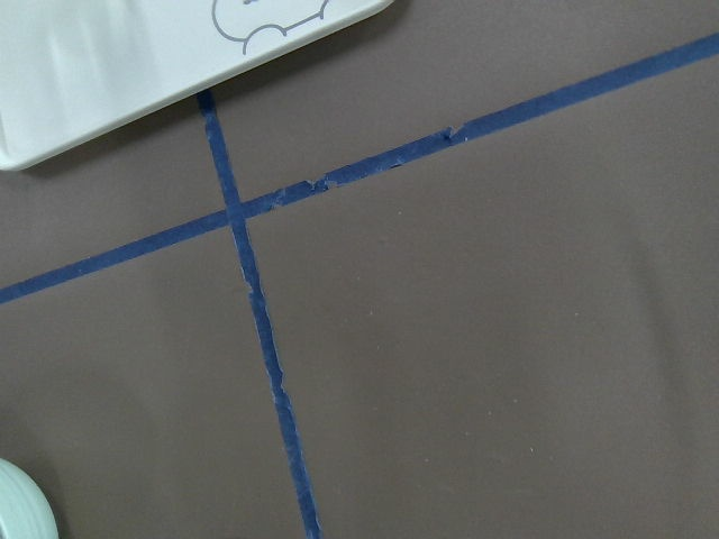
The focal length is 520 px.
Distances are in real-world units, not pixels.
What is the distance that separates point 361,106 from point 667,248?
0.17m

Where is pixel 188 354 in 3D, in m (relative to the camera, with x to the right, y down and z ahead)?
(-0.104, 0.052, 0.313)

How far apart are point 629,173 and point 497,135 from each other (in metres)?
0.07

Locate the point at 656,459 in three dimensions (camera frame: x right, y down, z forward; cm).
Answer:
(14.1, 9.2, 24.7)

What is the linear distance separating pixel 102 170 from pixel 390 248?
196mm

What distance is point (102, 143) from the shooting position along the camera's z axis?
335mm

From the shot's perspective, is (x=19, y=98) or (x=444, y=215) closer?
(x=444, y=215)

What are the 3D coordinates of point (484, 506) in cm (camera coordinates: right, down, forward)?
(6.4, 12.3, 26.6)

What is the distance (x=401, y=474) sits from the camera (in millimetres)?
278

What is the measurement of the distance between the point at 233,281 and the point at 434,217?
0.12 metres

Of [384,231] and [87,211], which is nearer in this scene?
[384,231]

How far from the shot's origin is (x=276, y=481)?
11.63 inches

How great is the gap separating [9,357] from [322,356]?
0.22 meters

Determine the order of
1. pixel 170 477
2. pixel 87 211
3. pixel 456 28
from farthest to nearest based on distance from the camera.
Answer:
pixel 87 211 > pixel 170 477 > pixel 456 28

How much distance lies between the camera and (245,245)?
30.6cm

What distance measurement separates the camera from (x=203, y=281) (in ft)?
1.02

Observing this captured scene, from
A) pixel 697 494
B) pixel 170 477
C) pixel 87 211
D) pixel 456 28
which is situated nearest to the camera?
pixel 697 494

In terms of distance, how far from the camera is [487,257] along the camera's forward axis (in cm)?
27.1

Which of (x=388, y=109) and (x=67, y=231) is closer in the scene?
(x=388, y=109)

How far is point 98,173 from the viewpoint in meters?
0.33

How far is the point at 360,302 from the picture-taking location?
11.30 inches

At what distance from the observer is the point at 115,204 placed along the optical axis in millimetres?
330

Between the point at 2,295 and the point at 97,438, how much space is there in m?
0.12
